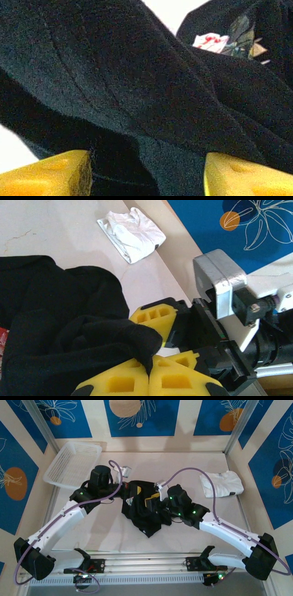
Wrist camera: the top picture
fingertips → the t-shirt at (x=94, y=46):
5 cm
